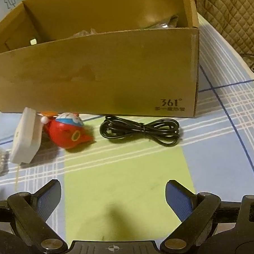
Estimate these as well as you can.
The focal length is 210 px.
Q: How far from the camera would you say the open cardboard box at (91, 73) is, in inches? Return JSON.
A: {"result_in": 8.8}
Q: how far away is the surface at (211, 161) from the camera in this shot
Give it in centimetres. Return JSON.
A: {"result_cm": 22.5}
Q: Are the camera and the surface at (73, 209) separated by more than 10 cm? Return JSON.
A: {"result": true}
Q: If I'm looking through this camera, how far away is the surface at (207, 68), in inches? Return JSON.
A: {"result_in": 12.3}
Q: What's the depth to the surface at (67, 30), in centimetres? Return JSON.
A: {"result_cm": 41.5}
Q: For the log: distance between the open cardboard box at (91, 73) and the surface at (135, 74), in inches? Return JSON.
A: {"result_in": 1.9}
